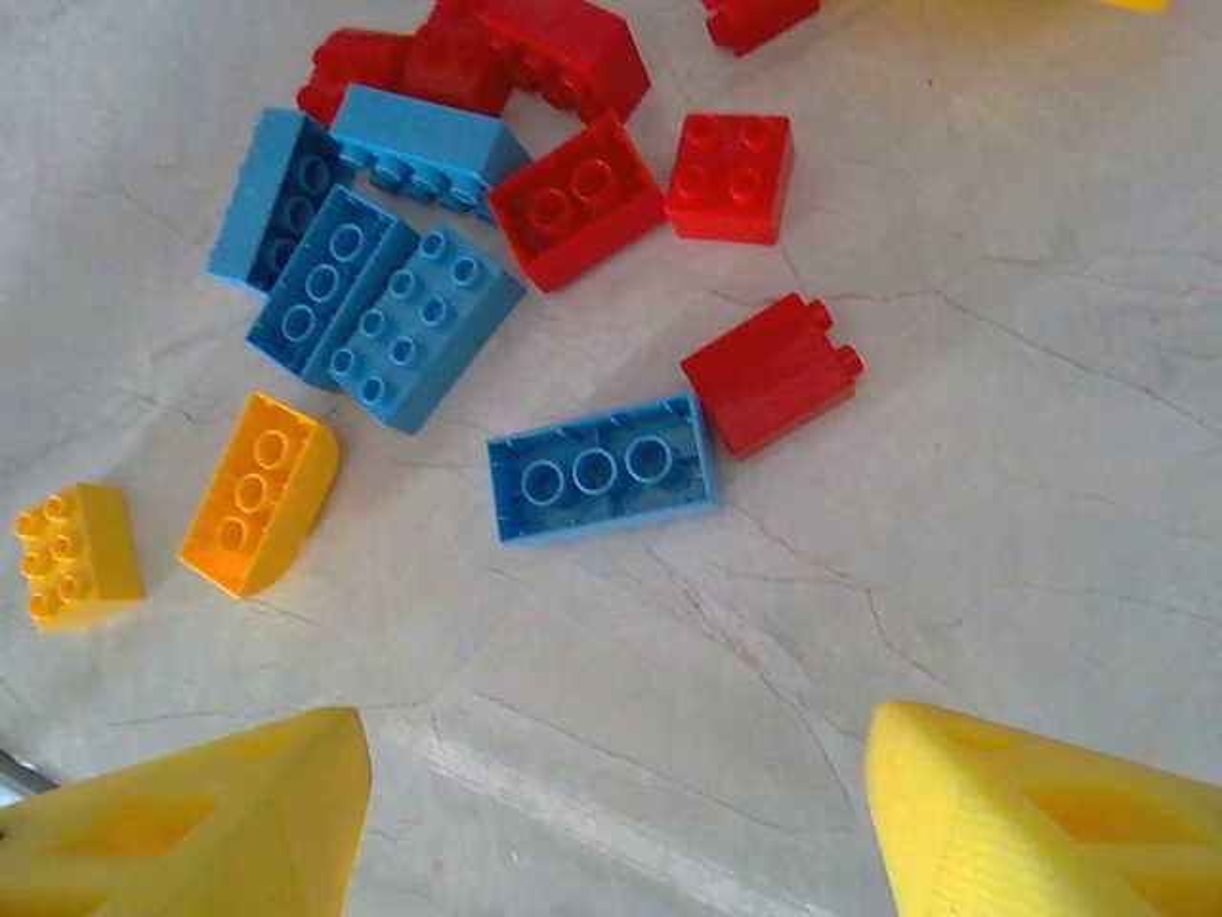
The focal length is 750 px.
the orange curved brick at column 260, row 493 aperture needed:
4 centimetres
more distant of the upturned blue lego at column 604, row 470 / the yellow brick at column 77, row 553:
the yellow brick
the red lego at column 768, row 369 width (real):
4 centimetres
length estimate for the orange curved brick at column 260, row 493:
6 centimetres
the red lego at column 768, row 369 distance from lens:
21 centimetres
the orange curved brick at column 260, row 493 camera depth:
26 centimetres
